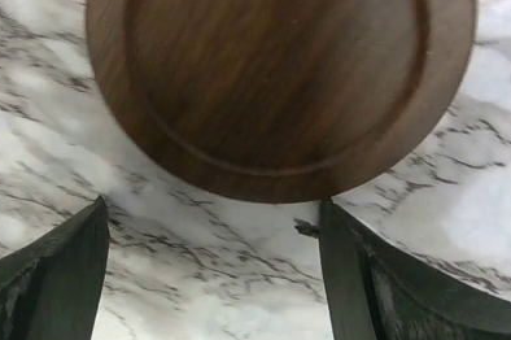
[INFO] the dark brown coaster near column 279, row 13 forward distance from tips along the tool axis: 16 mm
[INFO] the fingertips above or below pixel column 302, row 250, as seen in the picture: above
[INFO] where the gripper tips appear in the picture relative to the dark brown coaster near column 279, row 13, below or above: below
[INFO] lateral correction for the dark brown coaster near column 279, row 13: right
